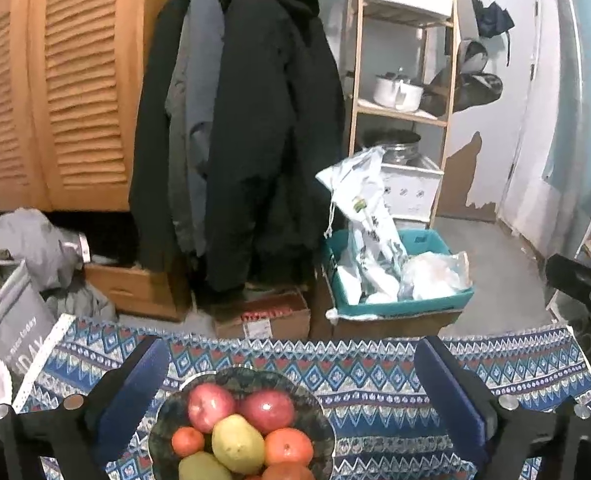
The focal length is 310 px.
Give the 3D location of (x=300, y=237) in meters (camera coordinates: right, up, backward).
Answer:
(0.012, 0.006, -0.725)

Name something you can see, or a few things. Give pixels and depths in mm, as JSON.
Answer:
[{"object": "cloth", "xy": [391, 376], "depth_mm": 443}]

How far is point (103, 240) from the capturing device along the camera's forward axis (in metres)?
0.926

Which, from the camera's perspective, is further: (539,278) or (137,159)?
(539,278)

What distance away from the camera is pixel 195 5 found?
0.470 m

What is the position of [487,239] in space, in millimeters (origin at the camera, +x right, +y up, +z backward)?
(1178, 11, -1600)

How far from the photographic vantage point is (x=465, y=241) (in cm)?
156.0

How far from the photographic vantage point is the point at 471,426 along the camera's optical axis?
63mm

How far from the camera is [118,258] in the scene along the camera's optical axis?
0.887 meters

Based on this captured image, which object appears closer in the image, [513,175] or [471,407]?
[471,407]

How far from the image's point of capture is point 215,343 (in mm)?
472

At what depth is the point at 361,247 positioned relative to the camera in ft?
2.228

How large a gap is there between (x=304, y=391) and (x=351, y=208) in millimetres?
376

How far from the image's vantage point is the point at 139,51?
0.506 meters

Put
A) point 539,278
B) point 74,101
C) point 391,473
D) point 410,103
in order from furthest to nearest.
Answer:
point 539,278
point 410,103
point 74,101
point 391,473

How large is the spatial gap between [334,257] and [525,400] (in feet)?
1.864

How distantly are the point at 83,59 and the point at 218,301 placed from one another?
81.1 centimetres

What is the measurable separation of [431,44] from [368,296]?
2.981 feet
